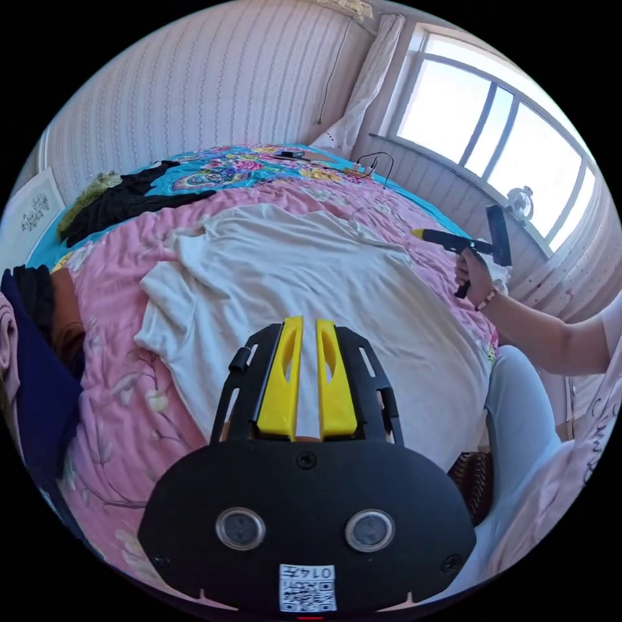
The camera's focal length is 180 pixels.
How far is the surface at column 319, row 275 to the surface at column 389, row 273 in cm? Number only.
=> 16
The surface at column 442, row 195: more than 49cm from the lens or not?
=> yes
Between the surface at column 389, row 273 and the surface at column 190, row 286, which is nearer the lens?
=> surface at column 190, row 286
Estimate how far the surface at column 442, row 195 lies from the surface at column 272, row 313 in the physical scene. In cm, please. Number only.
=> 191
For this image, determine the depth of the surface at column 265, row 313. In cm, please. Number only.
=> 26
Estimate the true distance between the surface at column 265, row 313 and the surface at column 190, row 212. In cm, please. Number only.
=> 39
How far does the surface at column 319, row 275 lie from the point of view of this shot in cm? Number only.
=> 33
Compare the depth of the surface at column 190, row 212 and the surface at column 272, row 313. Which is farther?
=> surface at column 190, row 212
